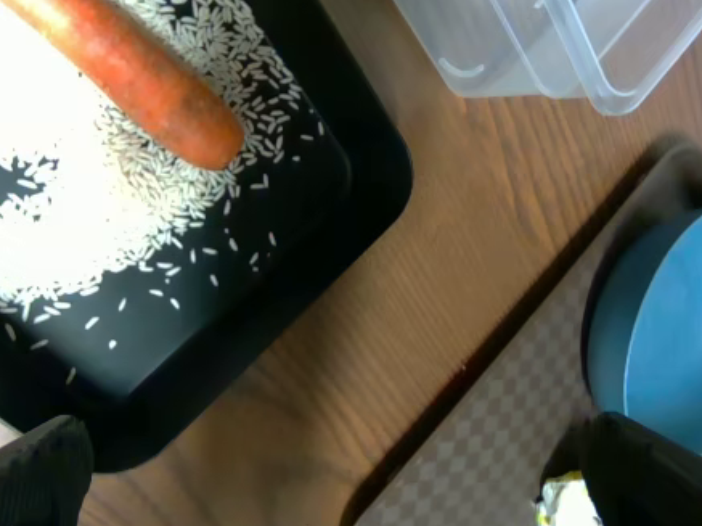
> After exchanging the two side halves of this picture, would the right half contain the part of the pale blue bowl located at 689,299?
No
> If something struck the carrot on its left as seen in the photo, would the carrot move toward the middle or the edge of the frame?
The middle
